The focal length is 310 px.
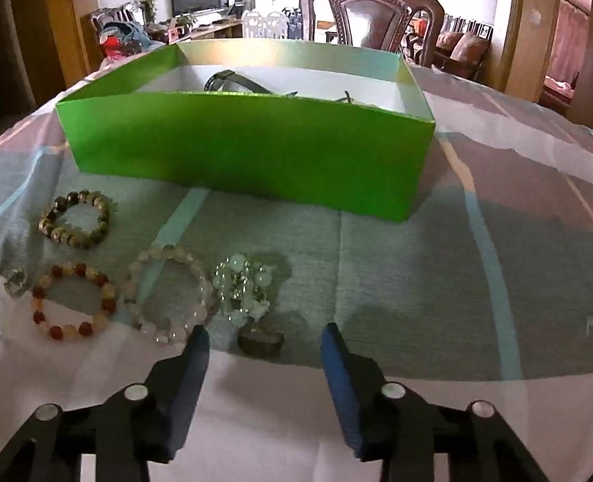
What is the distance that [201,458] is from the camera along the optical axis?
0.097 meters

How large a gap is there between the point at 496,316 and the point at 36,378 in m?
0.254

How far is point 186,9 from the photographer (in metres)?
3.332

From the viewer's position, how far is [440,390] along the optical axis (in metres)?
0.123

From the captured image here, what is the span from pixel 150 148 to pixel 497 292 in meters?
0.249

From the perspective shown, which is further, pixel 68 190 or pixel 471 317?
pixel 68 190

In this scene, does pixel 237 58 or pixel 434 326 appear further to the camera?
pixel 237 58

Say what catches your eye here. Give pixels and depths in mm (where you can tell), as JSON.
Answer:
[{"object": "green box", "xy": [250, 156], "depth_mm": 188}, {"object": "red-and-amber bracelet", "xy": [75, 300]}, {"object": "dark ring", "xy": [261, 340]}, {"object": "brown bead bracelet", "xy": [76, 217]}, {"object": "pale bead bracelet", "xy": [169, 299]}, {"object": "small silver ring", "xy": [16, 281]}]

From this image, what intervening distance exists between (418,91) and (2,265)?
0.323 meters

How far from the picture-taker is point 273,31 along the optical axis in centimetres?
394.9

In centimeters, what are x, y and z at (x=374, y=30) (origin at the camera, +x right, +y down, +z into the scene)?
(25.5, -64.4, 78.5)

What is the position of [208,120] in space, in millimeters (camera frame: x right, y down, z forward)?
(-52, -73, 174)

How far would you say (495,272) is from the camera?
0.573 ft

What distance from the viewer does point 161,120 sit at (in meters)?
0.178

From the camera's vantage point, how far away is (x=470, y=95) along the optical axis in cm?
46.0

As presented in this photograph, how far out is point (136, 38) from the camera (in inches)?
86.79

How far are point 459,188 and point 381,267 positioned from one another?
0.410ft

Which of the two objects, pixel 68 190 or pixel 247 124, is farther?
pixel 68 190
